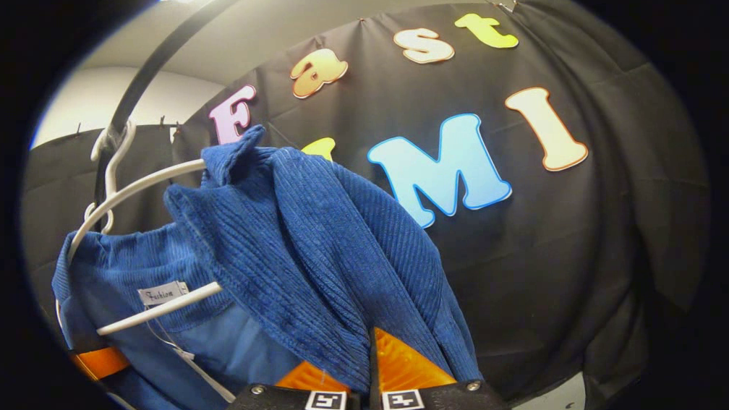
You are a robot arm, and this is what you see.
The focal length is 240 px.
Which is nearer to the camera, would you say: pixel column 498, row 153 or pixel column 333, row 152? The nearer one is pixel column 498, row 153.
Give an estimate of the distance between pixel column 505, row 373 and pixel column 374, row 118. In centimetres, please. 106.0 cm
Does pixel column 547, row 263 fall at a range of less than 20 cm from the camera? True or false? false
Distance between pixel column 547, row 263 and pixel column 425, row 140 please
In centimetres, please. It comes to 53.9 cm.
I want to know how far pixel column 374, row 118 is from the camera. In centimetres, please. Its depth is about 65.9 cm.
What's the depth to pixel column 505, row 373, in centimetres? It's roughly 46.8 cm from the lens.
